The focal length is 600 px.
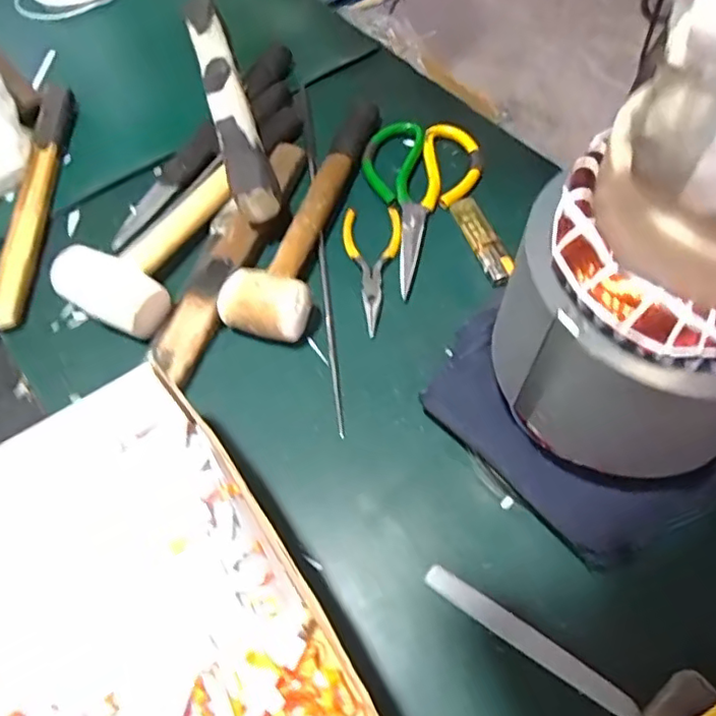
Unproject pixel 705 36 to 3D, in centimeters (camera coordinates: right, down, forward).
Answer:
(10.4, -9.6, 17.8)

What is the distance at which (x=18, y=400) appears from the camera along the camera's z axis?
43.5 centimetres

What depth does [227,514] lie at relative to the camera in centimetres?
36.3

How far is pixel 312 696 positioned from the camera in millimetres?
319

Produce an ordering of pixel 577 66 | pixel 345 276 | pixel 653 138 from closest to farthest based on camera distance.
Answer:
pixel 653 138
pixel 345 276
pixel 577 66

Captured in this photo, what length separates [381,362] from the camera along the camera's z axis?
0.438 m

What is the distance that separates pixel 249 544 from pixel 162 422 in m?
0.097

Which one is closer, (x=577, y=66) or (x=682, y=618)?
(x=682, y=618)

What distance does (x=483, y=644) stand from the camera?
348 mm

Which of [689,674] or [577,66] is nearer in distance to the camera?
[689,674]

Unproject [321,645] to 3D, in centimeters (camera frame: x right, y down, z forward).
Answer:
(-2.1, 16.5, 34.3)

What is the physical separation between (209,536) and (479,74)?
70.51 inches

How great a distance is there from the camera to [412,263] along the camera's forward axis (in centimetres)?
47.2

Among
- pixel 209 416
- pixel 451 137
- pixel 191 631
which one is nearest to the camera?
pixel 191 631

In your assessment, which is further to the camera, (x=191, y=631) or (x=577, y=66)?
(x=577, y=66)

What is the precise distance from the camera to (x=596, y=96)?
1.582 m

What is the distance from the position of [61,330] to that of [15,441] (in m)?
0.154

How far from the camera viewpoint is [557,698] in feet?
1.084

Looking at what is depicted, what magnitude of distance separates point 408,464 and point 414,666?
0.122 m

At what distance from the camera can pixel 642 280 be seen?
249 mm

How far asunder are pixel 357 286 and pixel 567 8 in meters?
1.927

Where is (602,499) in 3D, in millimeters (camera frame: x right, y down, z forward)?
(151, 88, 368)

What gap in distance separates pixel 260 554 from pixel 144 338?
0.616 feet
